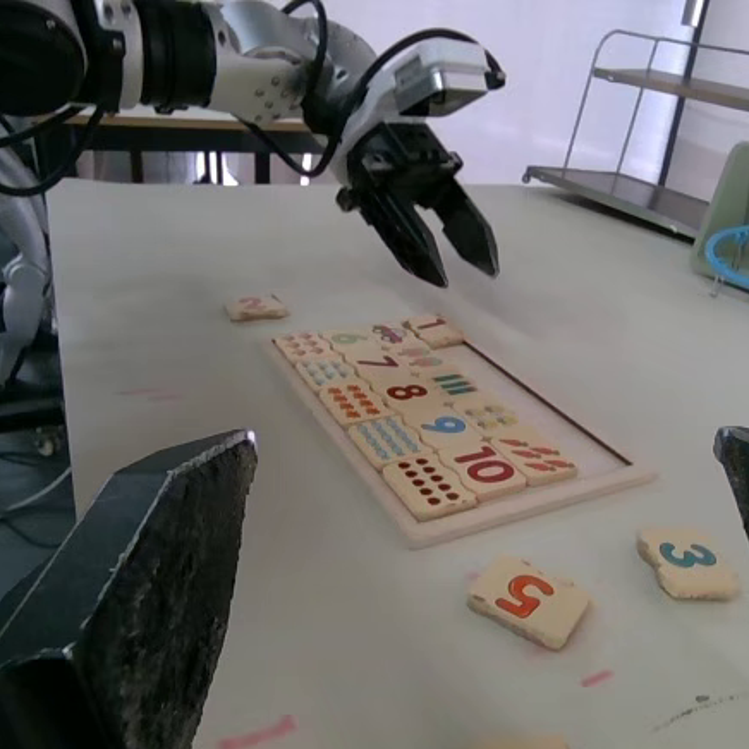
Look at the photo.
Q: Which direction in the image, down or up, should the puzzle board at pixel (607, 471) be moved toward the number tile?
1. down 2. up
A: 1
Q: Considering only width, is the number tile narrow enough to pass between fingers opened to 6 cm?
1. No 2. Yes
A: 2
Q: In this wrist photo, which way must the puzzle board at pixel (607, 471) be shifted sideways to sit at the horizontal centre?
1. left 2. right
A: 1
